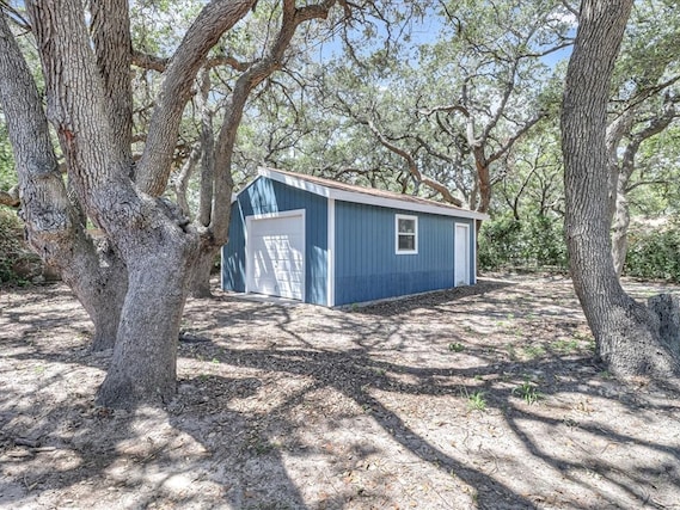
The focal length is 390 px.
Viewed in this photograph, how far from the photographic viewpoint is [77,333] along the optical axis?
4.81m

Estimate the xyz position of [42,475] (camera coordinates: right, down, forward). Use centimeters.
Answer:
(-164, 121, 207)

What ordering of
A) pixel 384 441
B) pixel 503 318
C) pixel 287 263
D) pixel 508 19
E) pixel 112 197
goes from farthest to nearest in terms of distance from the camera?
pixel 508 19 > pixel 287 263 > pixel 503 318 > pixel 112 197 > pixel 384 441

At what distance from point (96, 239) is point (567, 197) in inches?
236

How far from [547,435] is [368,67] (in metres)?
6.78

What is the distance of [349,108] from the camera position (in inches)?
503

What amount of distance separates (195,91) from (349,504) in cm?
641

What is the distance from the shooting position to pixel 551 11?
31.1 ft

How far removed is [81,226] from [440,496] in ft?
12.5

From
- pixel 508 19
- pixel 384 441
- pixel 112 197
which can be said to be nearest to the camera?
pixel 384 441

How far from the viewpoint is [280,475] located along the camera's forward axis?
2099mm

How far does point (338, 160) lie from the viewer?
16.9 meters

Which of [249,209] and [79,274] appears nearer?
[79,274]

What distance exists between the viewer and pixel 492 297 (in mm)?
8921

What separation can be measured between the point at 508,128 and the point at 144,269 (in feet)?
48.2

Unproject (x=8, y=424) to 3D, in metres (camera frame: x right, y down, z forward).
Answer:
(-2.28, 1.17, 2.58)

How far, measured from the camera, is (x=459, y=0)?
739 cm

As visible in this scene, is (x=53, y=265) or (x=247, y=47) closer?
(x=53, y=265)

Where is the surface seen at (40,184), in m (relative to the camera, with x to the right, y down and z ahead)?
(-2.56, -0.60, 3.20)

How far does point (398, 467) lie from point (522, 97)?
12.4m

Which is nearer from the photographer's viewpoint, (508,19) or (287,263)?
(287,263)

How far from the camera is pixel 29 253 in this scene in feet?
29.9

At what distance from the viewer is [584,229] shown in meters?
3.84
